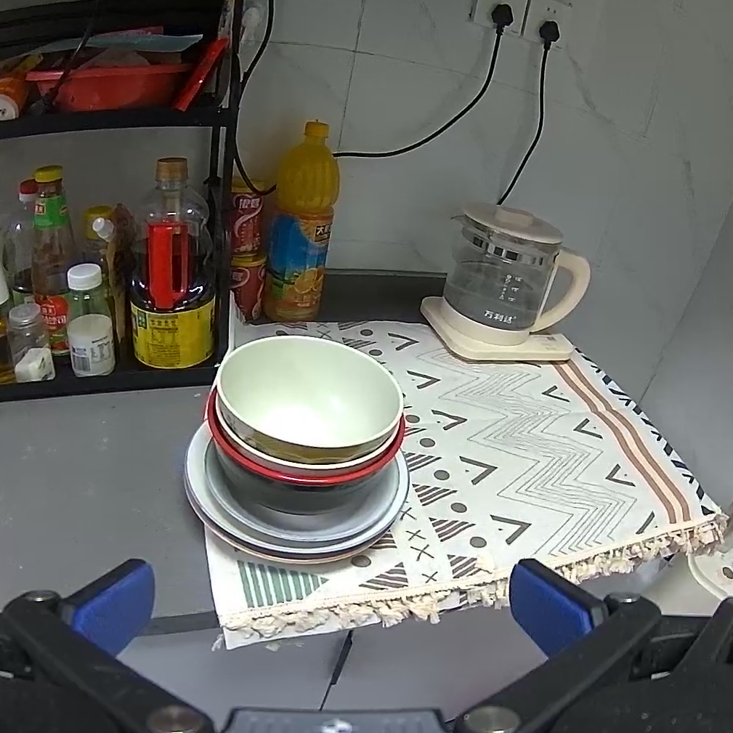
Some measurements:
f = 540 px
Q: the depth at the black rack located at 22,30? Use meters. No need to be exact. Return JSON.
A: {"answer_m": 0.43}
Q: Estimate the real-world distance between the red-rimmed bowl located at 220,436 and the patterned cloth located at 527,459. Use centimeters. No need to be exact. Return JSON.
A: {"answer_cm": 38}
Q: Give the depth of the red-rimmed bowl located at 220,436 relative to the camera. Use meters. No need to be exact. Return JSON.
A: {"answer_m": 0.42}
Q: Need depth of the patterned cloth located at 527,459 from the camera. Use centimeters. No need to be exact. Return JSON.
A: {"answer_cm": 62}
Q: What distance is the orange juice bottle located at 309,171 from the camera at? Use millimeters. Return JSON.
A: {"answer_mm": 634}
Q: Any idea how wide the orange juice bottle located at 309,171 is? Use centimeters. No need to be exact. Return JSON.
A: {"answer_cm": 8}
